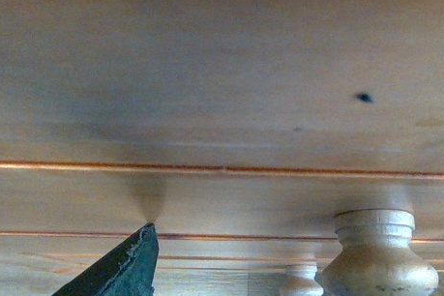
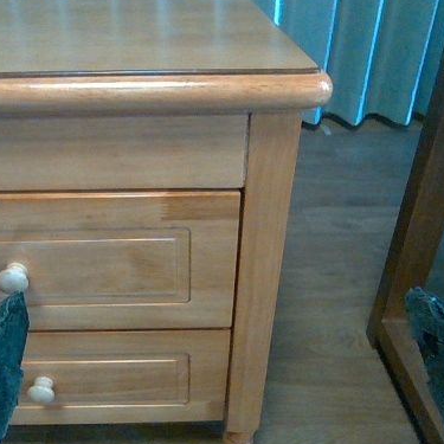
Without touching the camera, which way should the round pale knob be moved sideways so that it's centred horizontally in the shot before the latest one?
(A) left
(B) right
(A) left

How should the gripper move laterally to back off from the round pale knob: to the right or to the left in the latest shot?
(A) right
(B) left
(A) right

